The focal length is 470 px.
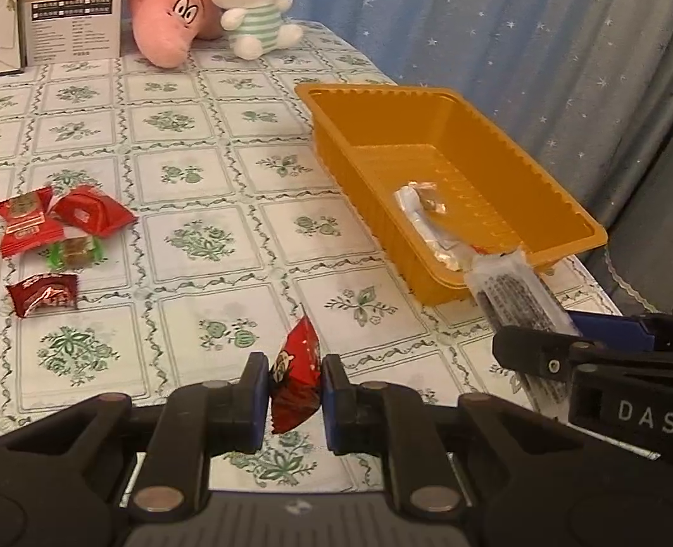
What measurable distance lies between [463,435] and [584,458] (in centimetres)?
2.8

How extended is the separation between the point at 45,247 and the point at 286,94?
348 mm

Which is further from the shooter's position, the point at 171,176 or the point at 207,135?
the point at 207,135

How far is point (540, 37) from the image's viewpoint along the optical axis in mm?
936

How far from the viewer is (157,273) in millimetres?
322

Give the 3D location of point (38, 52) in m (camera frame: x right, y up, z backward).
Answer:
(-0.382, 0.285, -0.476)

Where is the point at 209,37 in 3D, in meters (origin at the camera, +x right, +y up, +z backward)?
(-0.182, 0.347, -0.617)

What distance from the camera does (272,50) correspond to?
2.109 feet

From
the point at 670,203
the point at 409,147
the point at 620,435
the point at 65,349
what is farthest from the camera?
the point at 670,203

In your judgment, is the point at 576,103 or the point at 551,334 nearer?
the point at 551,334

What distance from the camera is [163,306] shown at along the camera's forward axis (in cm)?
30.5

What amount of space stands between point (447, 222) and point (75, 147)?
0.365 metres

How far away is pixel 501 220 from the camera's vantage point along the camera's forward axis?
0.472 m

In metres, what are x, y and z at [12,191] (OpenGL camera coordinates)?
(-0.279, 0.068, -0.335)

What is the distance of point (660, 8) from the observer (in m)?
0.796

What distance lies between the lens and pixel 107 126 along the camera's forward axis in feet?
1.375

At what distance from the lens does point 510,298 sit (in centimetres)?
20.5

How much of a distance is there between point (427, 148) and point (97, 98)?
38.6 centimetres

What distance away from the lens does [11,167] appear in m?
0.352

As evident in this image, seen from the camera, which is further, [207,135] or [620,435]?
[207,135]

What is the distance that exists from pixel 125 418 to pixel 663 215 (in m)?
1.317

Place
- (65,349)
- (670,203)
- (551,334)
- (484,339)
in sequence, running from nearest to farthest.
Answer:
(551,334) < (65,349) < (484,339) < (670,203)

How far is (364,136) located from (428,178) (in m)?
0.082
